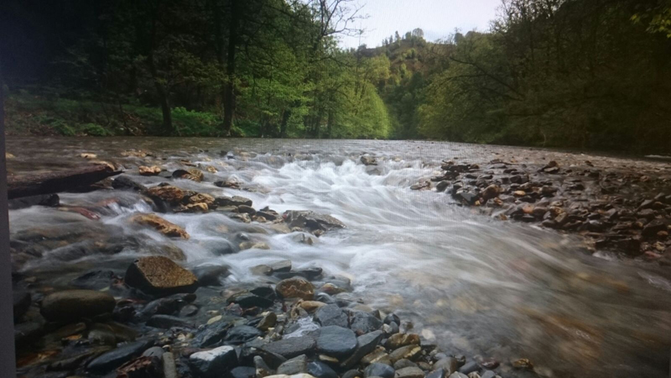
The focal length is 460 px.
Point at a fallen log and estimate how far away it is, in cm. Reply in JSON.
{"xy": [57, 181], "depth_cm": 322.5}
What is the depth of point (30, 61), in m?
3.223
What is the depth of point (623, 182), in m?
3.941
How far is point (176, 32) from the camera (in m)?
3.599
